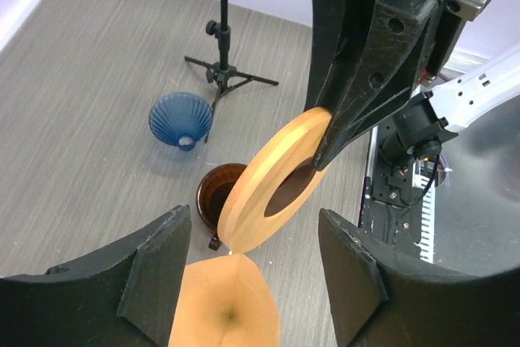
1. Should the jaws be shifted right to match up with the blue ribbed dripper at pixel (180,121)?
no
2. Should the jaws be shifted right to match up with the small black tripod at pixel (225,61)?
no
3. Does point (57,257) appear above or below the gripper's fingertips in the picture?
Below.
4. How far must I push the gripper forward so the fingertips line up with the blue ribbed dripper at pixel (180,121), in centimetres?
Approximately 32.4 centimetres.
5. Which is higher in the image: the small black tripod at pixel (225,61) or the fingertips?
The small black tripod at pixel (225,61).
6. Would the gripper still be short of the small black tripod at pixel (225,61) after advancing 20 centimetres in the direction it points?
yes
